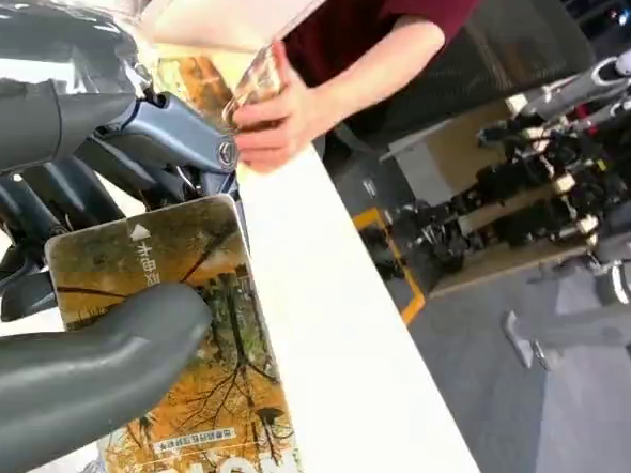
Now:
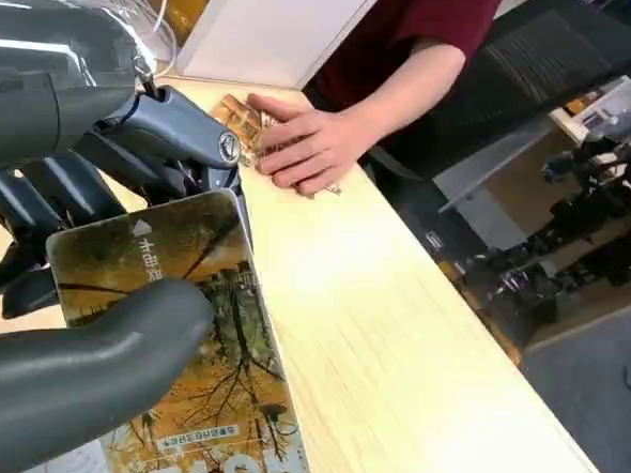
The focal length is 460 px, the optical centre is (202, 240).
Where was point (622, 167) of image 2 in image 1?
[545, 143]
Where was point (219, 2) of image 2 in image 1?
out of view
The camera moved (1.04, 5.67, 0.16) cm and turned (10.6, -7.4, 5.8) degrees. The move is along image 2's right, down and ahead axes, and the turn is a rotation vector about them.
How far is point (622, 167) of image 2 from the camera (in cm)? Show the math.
Same point in image 1: (545, 143)
Lens distortion: too large to triangulate
Estimated depth ~ 166.9 cm
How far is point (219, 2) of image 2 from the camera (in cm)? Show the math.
Same point in image 1: out of view, so can't triangulate
Estimated depth ~ 40.8 cm
